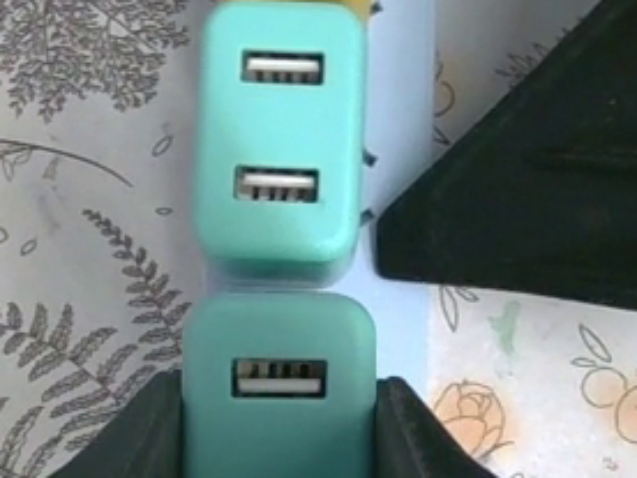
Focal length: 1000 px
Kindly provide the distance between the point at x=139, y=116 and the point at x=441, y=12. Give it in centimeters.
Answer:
7.3 cm
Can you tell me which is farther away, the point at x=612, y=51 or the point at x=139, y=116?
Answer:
The point at x=139, y=116
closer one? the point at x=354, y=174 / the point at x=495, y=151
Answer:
The point at x=354, y=174
